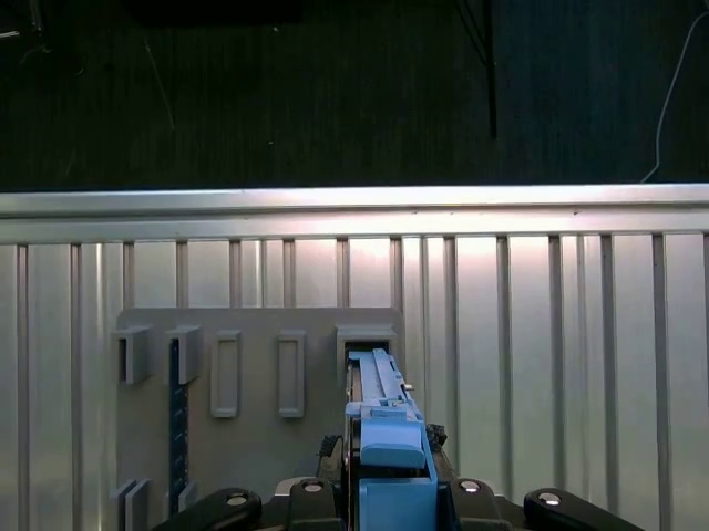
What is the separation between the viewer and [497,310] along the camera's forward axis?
0.327 metres

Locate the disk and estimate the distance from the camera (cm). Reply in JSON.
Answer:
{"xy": [382, 415], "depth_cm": 13.7}

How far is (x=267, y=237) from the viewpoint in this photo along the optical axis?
325 mm

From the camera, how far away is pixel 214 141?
3.696ft

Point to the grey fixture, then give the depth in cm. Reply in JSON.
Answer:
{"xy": [256, 333], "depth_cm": 31.4}

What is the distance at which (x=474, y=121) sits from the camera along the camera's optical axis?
114.1cm

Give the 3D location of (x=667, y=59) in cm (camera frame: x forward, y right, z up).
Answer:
(117.5, 84.8, 57.3)

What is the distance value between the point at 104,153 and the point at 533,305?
3.832 ft

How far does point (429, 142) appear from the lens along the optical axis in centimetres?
113.5

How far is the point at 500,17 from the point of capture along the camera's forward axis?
115.8 centimetres

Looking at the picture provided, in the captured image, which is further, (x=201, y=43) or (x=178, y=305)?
(x=201, y=43)

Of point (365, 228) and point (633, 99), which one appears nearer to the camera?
point (365, 228)

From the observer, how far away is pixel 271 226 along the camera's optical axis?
325 millimetres

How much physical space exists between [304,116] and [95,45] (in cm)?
57.6

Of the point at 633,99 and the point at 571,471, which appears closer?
the point at 571,471

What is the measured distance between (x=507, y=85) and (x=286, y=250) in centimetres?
105.5

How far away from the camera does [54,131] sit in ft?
3.712

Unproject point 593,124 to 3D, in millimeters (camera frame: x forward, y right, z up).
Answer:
(1156, 635, 389)

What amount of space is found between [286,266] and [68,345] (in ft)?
0.562
